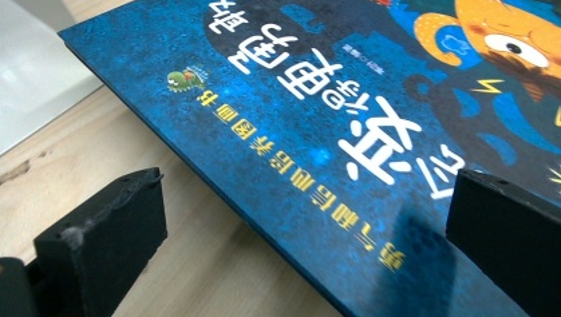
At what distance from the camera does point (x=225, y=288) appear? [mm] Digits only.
119
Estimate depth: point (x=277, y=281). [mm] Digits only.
123
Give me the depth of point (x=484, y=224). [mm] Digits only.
74
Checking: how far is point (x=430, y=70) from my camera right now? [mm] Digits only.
143
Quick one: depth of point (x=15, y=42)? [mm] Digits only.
155
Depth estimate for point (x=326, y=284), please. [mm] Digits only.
79
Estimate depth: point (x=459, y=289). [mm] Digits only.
83
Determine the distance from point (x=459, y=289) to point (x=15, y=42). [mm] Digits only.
231
